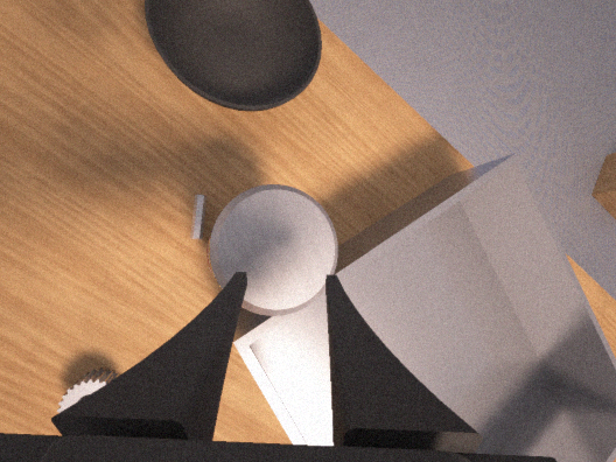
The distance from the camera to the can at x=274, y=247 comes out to 162 mm.
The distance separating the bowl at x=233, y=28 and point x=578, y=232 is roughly 1928 mm.
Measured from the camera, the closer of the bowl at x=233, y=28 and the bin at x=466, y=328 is the bowl.
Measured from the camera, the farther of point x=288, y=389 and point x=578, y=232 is point x=578, y=232.
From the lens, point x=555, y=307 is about 317 mm away.
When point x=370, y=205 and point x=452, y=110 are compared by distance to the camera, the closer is point x=370, y=205.
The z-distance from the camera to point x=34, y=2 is 226 mm.
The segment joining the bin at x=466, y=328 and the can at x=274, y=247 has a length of 279 mm.
